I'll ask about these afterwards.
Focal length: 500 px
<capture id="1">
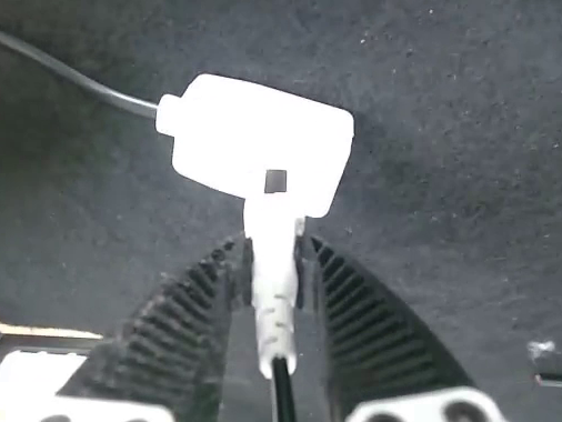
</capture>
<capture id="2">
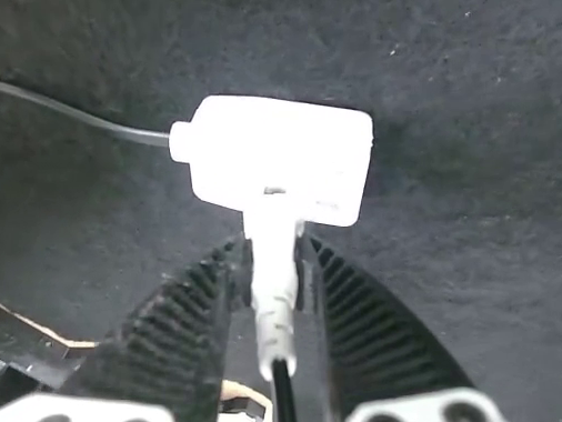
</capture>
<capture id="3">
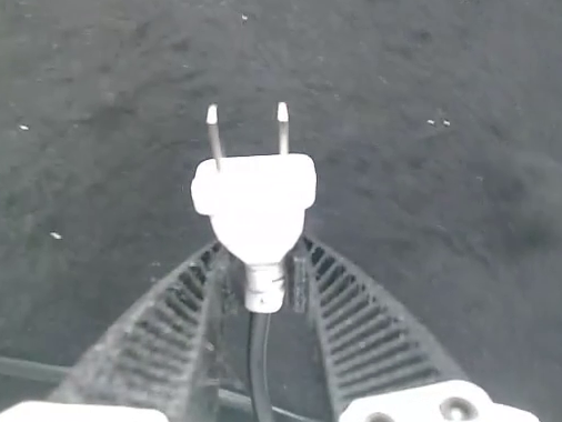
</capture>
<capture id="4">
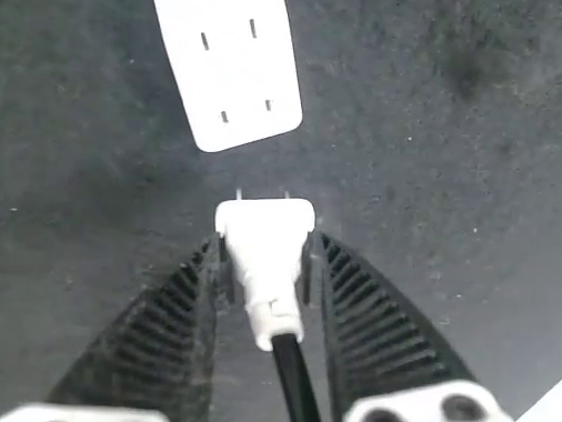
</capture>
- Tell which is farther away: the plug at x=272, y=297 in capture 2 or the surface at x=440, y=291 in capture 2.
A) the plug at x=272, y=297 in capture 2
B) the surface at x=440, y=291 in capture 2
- B) the surface at x=440, y=291 in capture 2
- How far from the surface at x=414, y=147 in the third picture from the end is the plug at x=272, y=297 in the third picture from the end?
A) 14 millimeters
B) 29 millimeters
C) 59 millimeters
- C) 59 millimeters
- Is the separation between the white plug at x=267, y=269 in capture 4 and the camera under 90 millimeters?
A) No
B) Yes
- A) No
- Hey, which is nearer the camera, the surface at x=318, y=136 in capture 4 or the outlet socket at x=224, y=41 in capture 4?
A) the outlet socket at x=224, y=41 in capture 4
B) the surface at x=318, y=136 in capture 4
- A) the outlet socket at x=224, y=41 in capture 4
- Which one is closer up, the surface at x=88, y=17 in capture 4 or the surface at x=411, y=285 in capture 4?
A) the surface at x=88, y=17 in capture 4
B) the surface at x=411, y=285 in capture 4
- A) the surface at x=88, y=17 in capture 4
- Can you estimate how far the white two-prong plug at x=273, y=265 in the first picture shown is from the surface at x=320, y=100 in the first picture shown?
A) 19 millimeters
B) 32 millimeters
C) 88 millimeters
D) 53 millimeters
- D) 53 millimeters
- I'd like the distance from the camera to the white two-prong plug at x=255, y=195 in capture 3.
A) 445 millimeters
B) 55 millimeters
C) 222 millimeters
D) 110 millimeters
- D) 110 millimeters
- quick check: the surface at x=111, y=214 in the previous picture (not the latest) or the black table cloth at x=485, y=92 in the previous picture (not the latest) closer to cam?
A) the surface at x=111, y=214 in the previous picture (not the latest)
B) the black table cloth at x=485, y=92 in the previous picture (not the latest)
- A) the surface at x=111, y=214 in the previous picture (not the latest)
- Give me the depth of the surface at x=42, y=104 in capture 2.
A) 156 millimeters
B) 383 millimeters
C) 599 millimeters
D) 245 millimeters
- A) 156 millimeters
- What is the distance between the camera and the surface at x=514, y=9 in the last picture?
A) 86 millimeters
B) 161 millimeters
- B) 161 millimeters
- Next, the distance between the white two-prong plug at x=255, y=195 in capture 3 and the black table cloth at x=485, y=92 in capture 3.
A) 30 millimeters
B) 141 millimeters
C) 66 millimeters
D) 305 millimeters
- B) 141 millimeters
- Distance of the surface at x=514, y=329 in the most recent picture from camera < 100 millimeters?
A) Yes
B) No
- B) No
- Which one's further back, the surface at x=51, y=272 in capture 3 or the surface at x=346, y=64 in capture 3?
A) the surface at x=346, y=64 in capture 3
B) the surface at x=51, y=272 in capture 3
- A) the surface at x=346, y=64 in capture 3
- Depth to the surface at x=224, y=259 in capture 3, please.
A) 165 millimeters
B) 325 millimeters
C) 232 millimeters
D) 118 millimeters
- D) 118 millimeters
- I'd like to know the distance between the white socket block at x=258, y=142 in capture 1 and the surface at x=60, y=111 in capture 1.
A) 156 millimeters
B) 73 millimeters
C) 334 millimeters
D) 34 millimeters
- B) 73 millimeters
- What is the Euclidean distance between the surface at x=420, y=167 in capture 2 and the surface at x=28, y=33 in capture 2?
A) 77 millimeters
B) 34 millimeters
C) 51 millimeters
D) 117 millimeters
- D) 117 millimeters
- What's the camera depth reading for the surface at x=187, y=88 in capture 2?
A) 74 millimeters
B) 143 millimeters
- B) 143 millimeters
